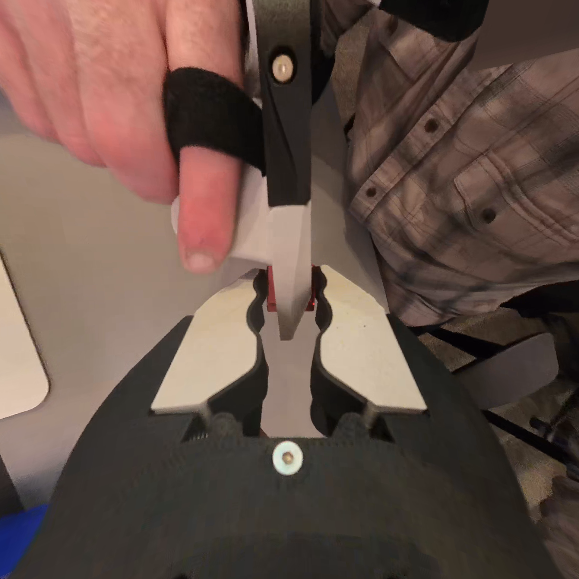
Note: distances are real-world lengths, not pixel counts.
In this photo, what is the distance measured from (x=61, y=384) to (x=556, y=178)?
0.578m

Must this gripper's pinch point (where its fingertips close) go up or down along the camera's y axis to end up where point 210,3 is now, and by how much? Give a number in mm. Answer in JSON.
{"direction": "up", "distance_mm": 72}

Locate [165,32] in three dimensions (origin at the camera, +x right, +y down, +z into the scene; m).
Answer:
(-0.037, -0.076, 0.072)

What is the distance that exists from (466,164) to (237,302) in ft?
0.953

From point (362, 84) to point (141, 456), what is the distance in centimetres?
40.4

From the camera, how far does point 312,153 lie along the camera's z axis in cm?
37.8

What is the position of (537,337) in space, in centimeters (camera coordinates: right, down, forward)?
(45.9, 8.8, 44.9)

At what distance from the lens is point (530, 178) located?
0.218 meters

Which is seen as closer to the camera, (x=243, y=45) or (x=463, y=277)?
(x=243, y=45)

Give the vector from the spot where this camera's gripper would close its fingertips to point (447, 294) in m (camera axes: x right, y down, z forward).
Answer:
(0.267, 0.019, 0.269)

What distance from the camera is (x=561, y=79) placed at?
182 millimetres

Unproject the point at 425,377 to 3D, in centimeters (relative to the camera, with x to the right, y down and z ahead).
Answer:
(3.9, 2.5, 6.9)

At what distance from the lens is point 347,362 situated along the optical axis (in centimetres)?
7.4

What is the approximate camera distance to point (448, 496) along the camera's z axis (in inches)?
1.73

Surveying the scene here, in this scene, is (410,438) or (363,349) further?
(363,349)

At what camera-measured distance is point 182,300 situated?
0.345 meters

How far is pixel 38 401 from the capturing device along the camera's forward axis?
30.8 cm

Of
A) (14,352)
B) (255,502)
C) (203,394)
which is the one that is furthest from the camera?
(14,352)

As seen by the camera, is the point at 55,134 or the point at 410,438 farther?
the point at 55,134

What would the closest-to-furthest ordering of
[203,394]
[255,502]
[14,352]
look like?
[255,502] → [203,394] → [14,352]

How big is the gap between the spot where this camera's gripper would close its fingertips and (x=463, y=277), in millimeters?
319

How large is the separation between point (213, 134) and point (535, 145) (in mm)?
280

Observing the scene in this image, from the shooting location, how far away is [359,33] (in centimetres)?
107.8

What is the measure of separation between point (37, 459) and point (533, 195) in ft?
2.074

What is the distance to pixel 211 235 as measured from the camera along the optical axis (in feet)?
0.301

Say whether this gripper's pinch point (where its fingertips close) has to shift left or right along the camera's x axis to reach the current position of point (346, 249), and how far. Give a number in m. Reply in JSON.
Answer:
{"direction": "right", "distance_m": 0.092}
